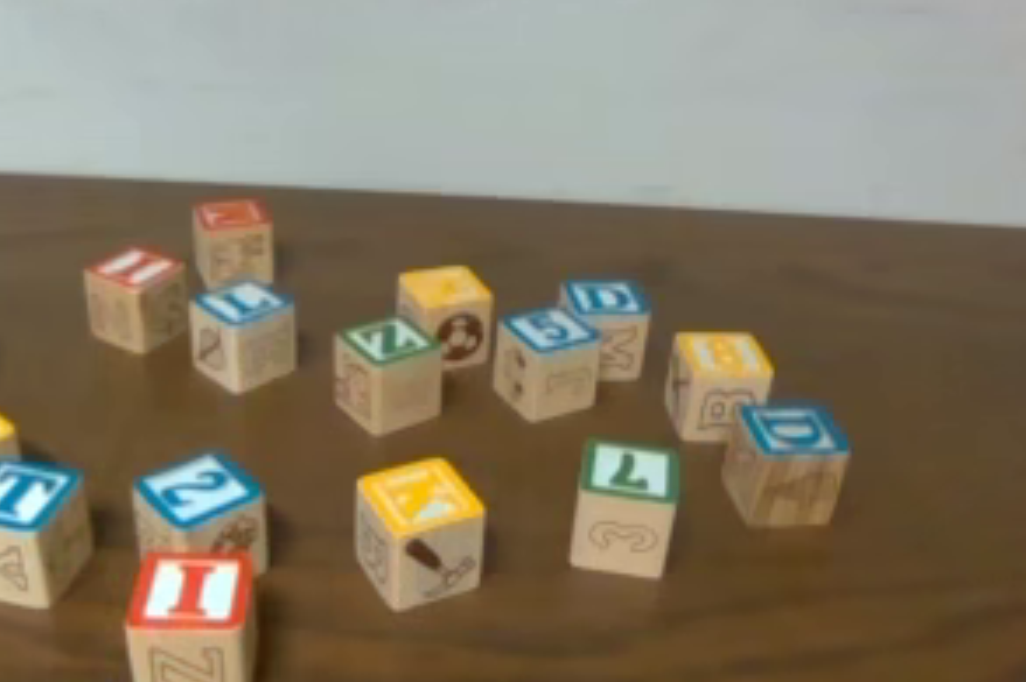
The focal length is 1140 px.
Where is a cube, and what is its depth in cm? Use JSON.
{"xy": [421, 519], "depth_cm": 32.9}
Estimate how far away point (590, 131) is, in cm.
59.1
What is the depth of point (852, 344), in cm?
48.7
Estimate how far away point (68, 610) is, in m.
0.334
